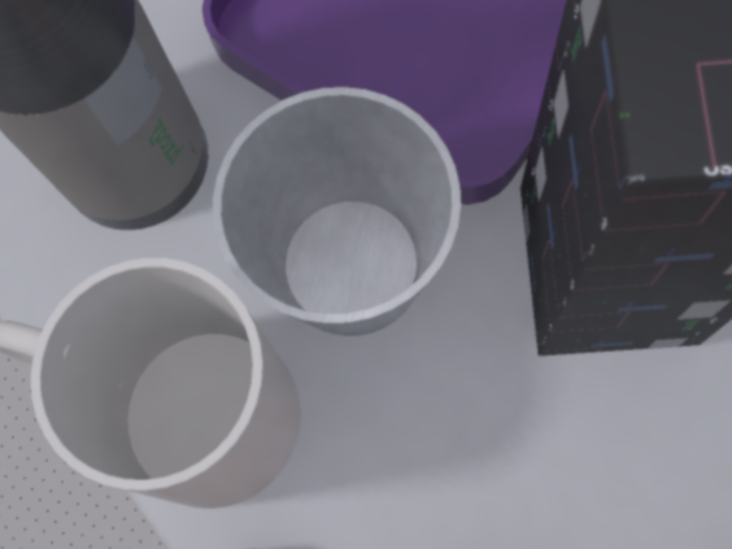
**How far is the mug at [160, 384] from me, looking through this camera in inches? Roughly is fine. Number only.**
18

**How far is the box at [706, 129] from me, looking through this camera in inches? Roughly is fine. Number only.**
10

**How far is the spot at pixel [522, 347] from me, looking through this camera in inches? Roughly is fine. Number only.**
18

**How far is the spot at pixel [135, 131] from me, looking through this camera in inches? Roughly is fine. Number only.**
15

